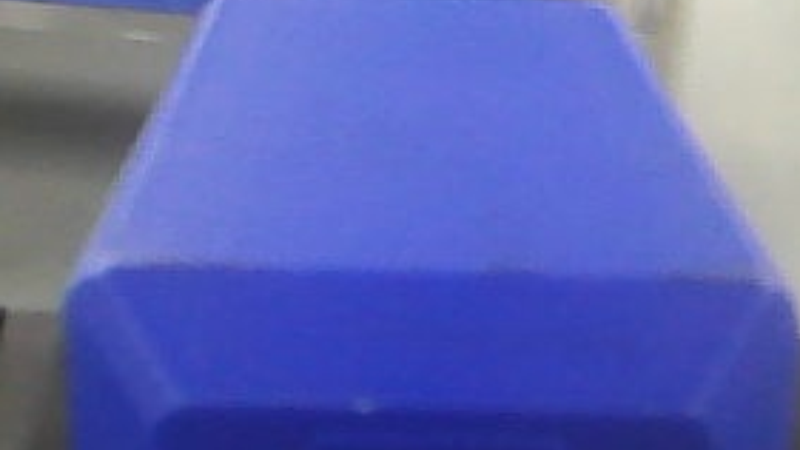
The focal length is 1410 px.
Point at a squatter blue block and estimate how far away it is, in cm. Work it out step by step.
Pixel: (437, 340)
Opposite edges: (72, 415), (786, 434)
Span in pixels = √((786 - 72)² + (434 - 415)²) = 714 px
Physical span ≈ 4.3 cm
Distance = focal length × physical span / span in pixels = 1410 × 4.3 / 714 = 8.5 cm
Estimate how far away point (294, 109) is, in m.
0.107
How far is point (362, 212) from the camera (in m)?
0.091
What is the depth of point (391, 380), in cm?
8.0
